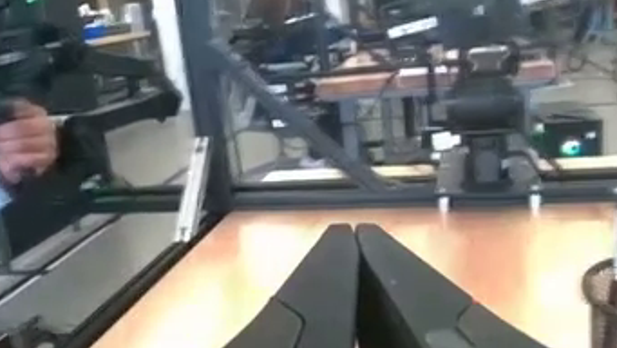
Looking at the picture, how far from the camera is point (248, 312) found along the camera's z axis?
1.880ft

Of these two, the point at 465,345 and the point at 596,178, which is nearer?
the point at 465,345

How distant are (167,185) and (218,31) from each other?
26.8cm

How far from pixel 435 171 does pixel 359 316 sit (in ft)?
2.689

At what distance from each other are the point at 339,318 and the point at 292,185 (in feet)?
2.751

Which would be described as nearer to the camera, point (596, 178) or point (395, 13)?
point (395, 13)

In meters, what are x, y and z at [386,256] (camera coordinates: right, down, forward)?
(0.012, 0.013, 0.092)

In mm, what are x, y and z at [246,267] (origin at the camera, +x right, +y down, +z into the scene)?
(-72, 108, 679)

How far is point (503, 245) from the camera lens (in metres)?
0.640

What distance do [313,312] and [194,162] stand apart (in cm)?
78.6

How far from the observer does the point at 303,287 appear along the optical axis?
0.261ft

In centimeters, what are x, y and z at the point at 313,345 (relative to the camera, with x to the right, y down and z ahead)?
(0.1, 1.9, 6.5)

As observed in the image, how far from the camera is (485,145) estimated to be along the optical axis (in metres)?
0.758

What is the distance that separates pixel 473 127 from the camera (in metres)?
0.750

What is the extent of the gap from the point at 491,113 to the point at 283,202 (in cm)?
32.3

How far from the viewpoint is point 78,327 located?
55.1 centimetres

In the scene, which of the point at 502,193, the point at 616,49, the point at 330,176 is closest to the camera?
the point at 502,193

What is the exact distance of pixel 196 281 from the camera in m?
0.658

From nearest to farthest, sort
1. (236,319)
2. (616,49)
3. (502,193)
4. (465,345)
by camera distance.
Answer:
1. (465,345)
2. (236,319)
3. (502,193)
4. (616,49)

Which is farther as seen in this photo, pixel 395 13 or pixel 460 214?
pixel 460 214

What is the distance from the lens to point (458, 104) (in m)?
0.734

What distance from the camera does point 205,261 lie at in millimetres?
713

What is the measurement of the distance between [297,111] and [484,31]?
1.073 ft
